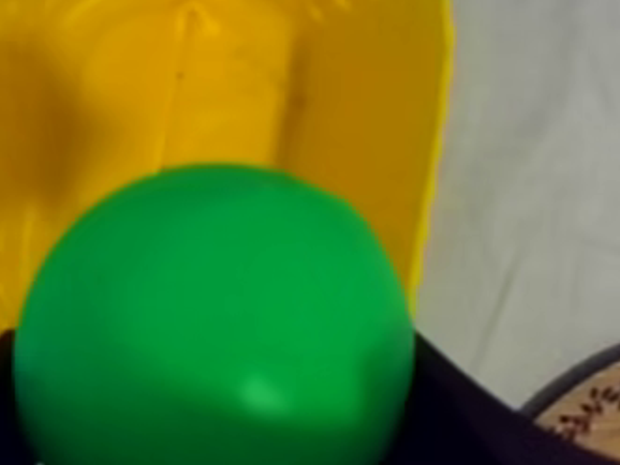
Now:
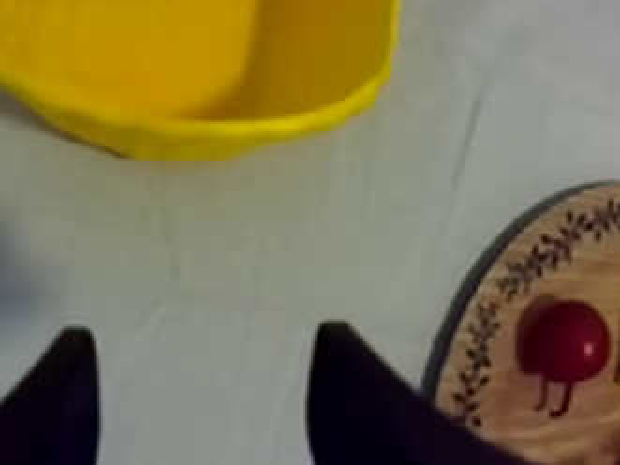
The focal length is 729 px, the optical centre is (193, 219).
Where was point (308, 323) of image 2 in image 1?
out of view
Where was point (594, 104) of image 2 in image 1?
out of view
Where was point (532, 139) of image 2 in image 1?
[569, 302]
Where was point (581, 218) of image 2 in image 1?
[607, 391]
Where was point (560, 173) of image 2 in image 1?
[594, 335]
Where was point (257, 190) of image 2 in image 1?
hidden
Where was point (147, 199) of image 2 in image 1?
hidden
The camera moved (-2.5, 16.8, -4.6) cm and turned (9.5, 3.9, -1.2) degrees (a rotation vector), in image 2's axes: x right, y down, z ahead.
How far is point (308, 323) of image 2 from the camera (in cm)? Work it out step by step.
Match in image 1: out of view, so can't triangulate
Depth ≈ 39.4 cm
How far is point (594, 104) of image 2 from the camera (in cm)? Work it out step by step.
Match in image 1: out of view, so can't triangulate
Depth ≈ 43.7 cm
